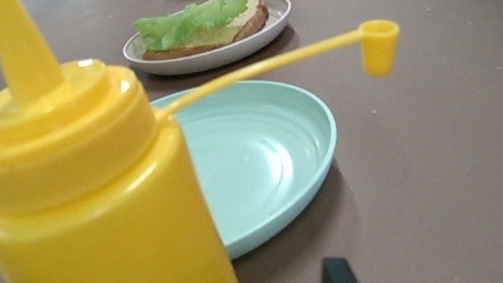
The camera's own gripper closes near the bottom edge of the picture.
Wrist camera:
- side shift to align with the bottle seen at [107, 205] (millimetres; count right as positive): -10
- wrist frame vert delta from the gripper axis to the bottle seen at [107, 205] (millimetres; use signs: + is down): -48
